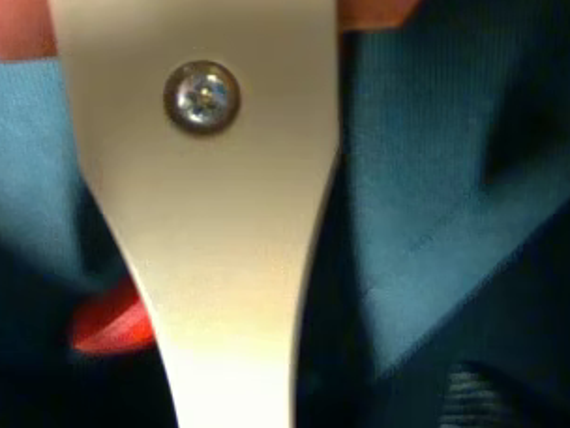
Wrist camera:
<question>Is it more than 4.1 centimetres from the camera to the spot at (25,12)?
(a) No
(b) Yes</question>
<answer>(b)</answer>
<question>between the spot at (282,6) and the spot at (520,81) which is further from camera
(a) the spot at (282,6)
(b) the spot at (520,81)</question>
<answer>(b)</answer>
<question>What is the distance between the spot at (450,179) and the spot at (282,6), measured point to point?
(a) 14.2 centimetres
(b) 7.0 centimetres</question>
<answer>(b)</answer>
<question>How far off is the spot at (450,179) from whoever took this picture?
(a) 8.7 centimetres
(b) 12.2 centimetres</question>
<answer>(b)</answer>
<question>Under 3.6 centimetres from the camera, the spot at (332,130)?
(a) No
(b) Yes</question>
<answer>(a)</answer>
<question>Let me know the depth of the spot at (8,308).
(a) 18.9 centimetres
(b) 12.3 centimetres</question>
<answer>(b)</answer>
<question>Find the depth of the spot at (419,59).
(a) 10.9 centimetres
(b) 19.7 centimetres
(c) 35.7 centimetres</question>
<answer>(a)</answer>
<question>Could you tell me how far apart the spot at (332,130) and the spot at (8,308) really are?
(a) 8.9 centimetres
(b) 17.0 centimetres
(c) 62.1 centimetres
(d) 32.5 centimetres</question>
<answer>(a)</answer>
